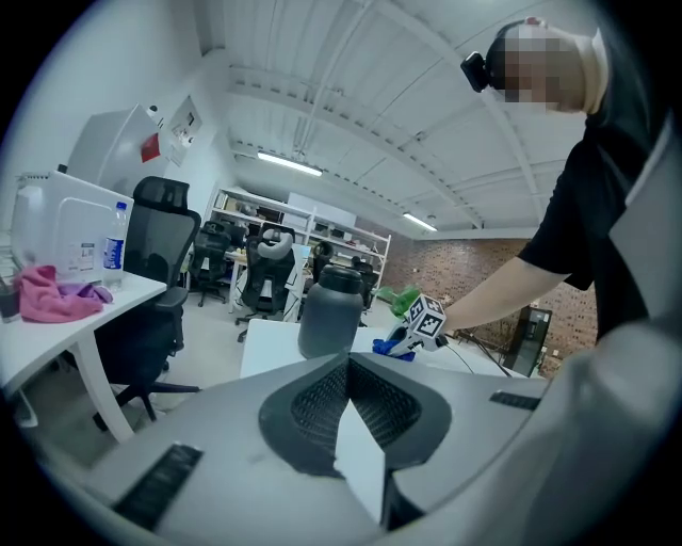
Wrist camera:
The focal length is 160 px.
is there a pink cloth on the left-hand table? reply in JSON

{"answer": "yes"}

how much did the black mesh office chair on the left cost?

Can't tell the chair's price from a photo.

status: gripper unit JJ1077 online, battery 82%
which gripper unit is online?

Gripper unit JJ1077 is online.

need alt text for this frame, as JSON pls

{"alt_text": "Fisheye view of a workshop with desks, office chairs and shelves, as a person in a black shirt reaches over a white table"}

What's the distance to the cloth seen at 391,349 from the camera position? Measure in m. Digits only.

0.41

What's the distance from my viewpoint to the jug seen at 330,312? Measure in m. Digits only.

0.33

